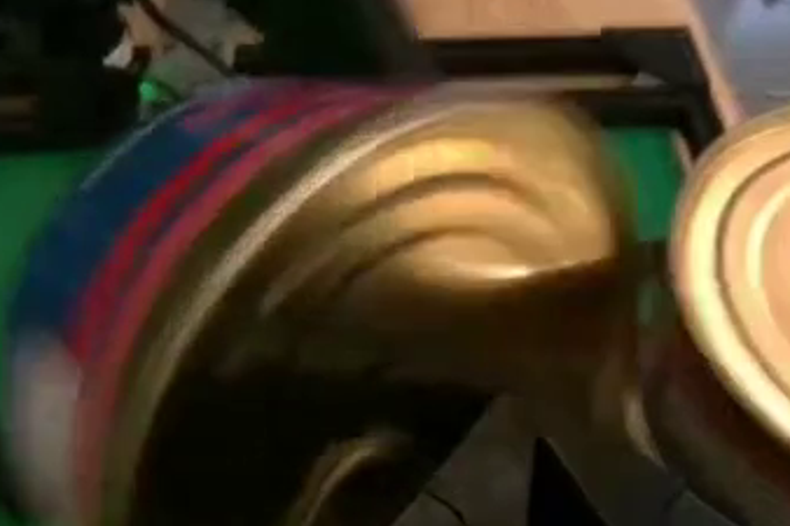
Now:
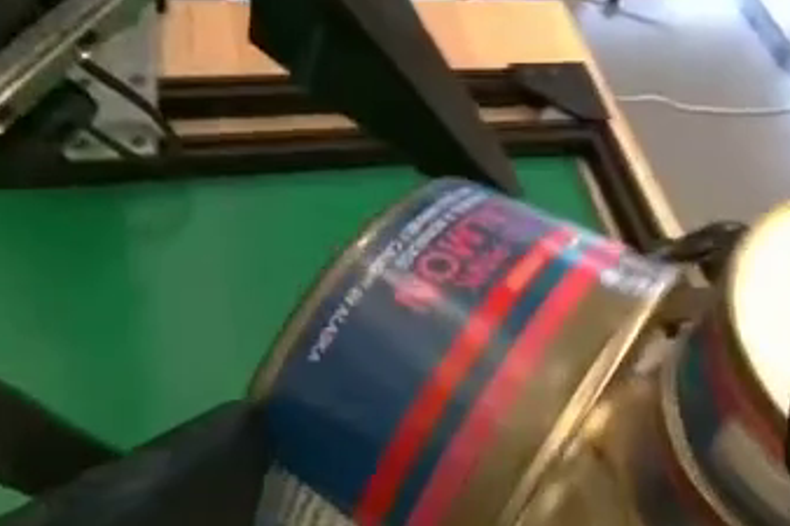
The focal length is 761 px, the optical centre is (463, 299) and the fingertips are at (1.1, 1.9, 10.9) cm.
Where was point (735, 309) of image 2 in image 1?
[682, 235]
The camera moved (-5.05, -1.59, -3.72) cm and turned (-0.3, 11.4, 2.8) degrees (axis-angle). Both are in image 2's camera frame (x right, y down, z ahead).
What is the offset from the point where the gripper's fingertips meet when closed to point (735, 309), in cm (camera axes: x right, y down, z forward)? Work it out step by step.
Same point in image 1: (682, 235)
Lens distortion: small
With the camera's turn undone = (682, 235) rotated by (0.3, -11.4, -2.8) degrees = (522, 227)
Disparity in x = 522 − 735 = -213 px
Pixels from centre = 522 − 463 = 59 px
Depth = (focal length × move right − pixels from centre × move ahead) ÷ disparity = (761 × (-5.05) − 59 × (-3.72)) ÷ (-213) = (-3843.05 − (-219.48)) ÷ (-213) = -3623.57 ÷ (-213) = 17.0 cm
Right of the camera = (x − centre x) × depth ÷ focal length = (735 − 463) × 17.0 ÷ 761 = 6.1 cm
Down from the camera = (y − centre y) × depth ÷ focal length = (309 − 299) × 17.0 ÷ 761 = 0.2 cm
From the fingertips = (right, down, depth) − fingertips = (6.1, 0.2, 17.0) − (1.1, 1.9, 10.9) = (5.0, -1.7, 6.1) cm
Between the fingers? no
